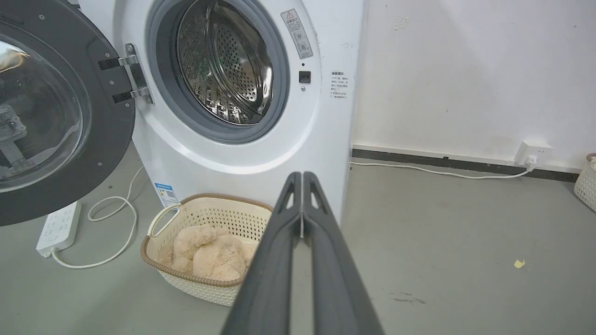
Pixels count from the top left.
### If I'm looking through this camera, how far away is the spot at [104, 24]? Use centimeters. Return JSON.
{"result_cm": 48.1}

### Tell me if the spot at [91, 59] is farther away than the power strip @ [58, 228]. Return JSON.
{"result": false}

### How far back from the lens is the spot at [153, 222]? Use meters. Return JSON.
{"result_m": 0.555}

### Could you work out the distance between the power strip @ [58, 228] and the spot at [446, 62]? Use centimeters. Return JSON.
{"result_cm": 145.6}

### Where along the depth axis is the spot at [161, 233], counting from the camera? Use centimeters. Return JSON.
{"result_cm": 57.2}

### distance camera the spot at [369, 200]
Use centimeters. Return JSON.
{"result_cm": 85.9}

